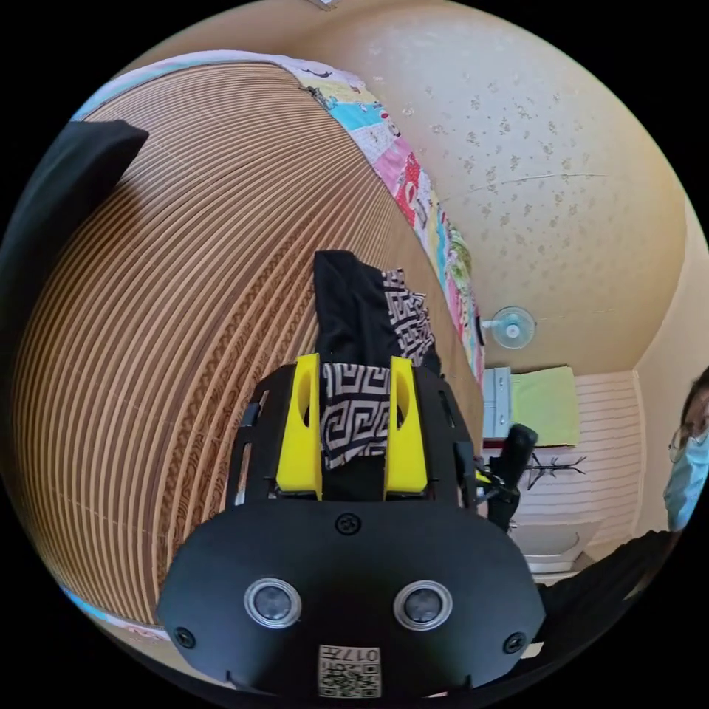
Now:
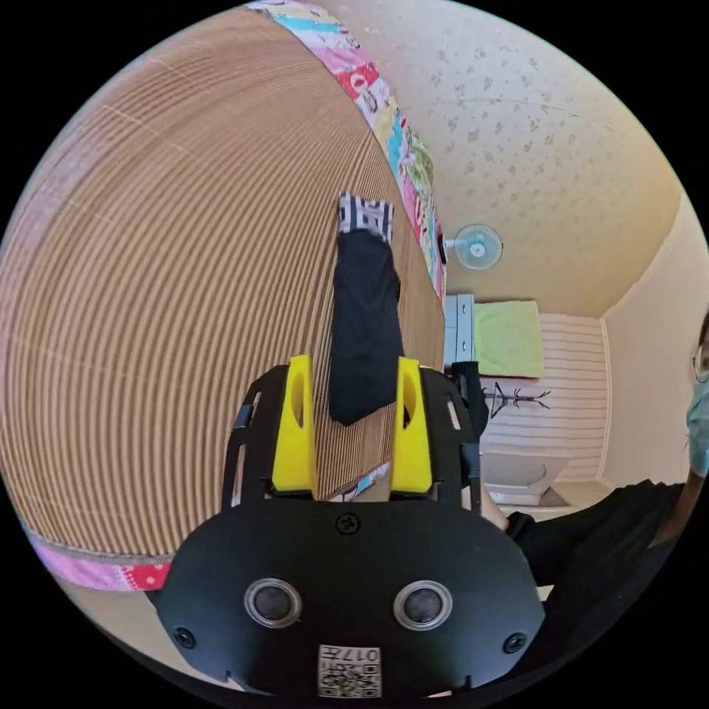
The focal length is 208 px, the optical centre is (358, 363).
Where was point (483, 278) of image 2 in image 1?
[519, 351]
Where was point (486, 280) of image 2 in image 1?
[521, 352]
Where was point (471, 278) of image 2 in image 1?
[508, 354]
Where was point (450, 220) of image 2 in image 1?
[487, 303]
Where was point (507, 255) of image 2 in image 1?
[540, 328]
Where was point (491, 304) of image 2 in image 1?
[527, 374]
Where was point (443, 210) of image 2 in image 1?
[480, 294]
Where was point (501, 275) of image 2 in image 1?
[536, 347]
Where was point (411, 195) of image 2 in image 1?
[454, 295]
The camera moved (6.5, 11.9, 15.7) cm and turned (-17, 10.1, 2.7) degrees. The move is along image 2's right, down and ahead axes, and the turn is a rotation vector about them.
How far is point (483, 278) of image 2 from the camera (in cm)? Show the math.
Same point in image 1: (519, 351)
Lens distortion: too large to triangulate
Depth ≈ 196.9 cm
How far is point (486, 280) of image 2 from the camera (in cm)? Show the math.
Same point in image 1: (521, 352)
Lens distortion: too large to triangulate
Depth ≈ 198.3 cm
